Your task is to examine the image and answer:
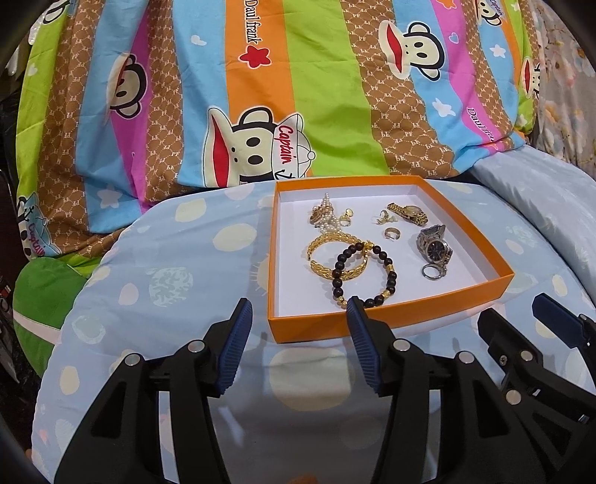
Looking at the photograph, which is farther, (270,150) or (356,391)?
(270,150)

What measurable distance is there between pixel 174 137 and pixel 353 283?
47.1 centimetres

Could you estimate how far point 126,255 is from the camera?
238 mm

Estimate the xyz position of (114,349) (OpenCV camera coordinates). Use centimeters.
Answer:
(-16.3, 9.6, 13.9)

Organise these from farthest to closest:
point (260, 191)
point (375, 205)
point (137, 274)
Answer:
point (260, 191), point (375, 205), point (137, 274)

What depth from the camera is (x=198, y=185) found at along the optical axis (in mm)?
406

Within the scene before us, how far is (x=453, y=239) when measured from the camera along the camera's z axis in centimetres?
21.8

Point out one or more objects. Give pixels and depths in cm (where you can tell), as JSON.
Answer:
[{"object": "orange box", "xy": [391, 316], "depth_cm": 13.4}, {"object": "black bead bracelet", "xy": [389, 277]}, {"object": "bright striped cartoon blanket", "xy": [261, 93], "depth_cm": 37.6}, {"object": "silver watch", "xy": [434, 245], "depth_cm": 19.1}, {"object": "gold bracelet", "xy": [317, 245]}, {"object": "gold watch", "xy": [408, 213], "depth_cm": 24.8}]

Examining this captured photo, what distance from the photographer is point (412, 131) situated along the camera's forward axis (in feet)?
1.293

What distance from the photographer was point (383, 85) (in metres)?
0.390

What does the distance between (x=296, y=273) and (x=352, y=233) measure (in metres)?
0.082

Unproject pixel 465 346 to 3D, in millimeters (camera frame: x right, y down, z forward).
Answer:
(123, 77, 123)

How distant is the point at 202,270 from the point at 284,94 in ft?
1.198

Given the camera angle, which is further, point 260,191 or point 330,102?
point 330,102

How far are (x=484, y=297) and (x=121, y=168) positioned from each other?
2.154 ft

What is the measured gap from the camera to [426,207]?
271 mm

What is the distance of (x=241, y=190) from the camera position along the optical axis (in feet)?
1.113

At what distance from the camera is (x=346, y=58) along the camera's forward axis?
0.371 meters
